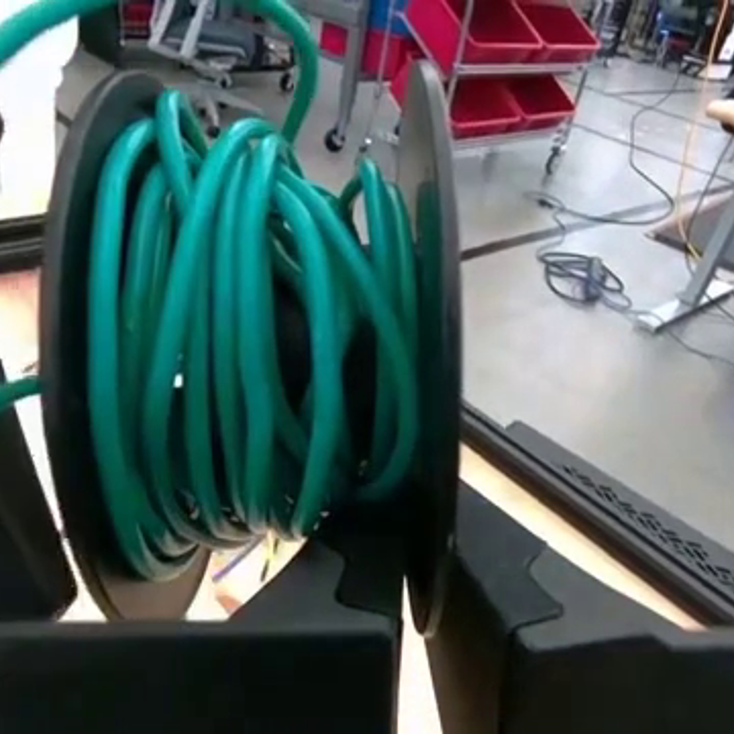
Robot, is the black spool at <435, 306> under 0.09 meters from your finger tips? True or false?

True.

